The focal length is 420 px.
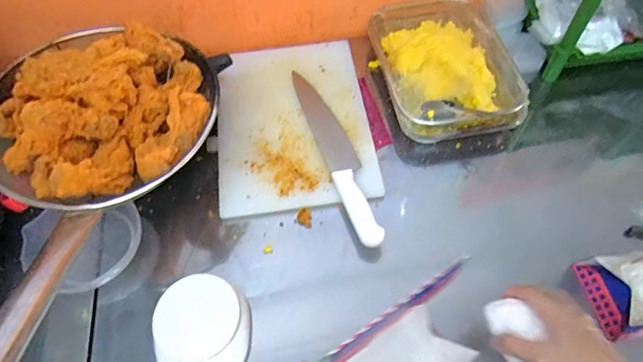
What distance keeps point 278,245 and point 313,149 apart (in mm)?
163

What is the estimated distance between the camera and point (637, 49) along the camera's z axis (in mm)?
702

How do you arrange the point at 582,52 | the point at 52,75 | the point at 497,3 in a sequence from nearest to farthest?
the point at 52,75, the point at 582,52, the point at 497,3

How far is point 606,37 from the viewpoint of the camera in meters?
0.695

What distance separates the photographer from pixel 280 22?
794 mm

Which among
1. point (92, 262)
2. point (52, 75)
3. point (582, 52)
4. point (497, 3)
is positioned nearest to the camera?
point (52, 75)

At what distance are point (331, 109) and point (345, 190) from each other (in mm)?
172

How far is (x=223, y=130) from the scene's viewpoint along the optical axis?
27.75 inches

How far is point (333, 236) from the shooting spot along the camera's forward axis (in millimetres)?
634

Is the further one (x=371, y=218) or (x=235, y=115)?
(x=235, y=115)

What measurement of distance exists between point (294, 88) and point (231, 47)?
0.163 metres

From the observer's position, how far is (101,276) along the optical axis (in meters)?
0.607

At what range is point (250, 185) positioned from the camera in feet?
2.125

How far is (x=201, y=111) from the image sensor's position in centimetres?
57.9

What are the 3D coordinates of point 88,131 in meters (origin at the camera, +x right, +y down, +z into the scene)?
(-0.285, -0.060, 0.523)

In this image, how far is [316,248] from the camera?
0.640 m

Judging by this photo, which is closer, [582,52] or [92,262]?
[92,262]

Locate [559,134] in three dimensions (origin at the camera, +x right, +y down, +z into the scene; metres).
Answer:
(0.491, -0.095, 0.870)

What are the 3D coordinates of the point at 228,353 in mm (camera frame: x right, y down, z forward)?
(-117, 217, 523)

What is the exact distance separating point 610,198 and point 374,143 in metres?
0.559

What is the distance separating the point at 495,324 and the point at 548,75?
0.515 meters

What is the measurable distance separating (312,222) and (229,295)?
16.2 cm
